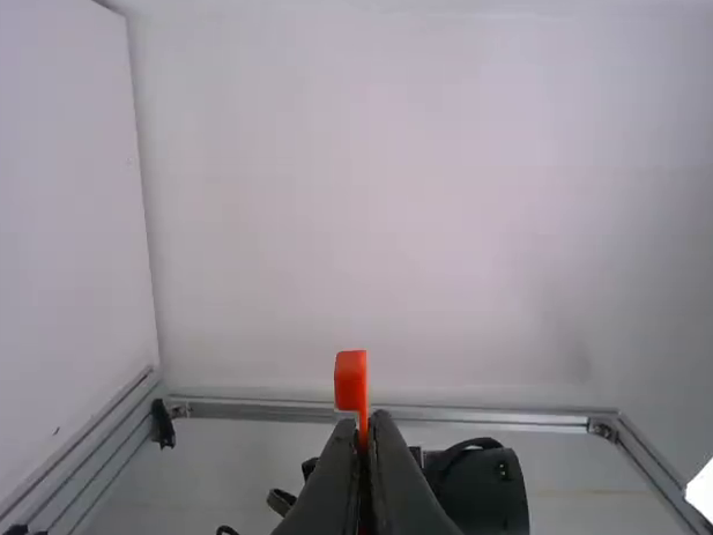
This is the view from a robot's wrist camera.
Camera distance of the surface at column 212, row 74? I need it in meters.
0.86 m.

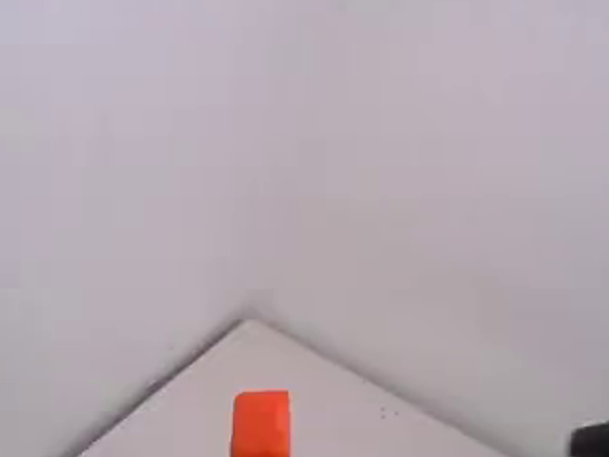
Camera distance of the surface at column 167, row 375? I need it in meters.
0.96 m.

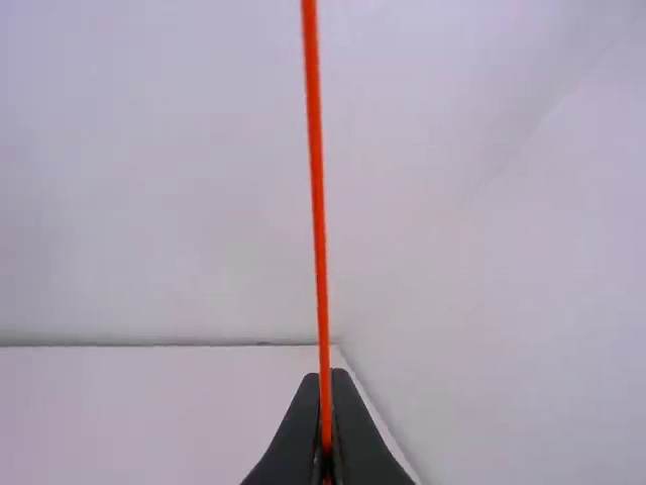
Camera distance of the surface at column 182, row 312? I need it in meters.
0.63 m.

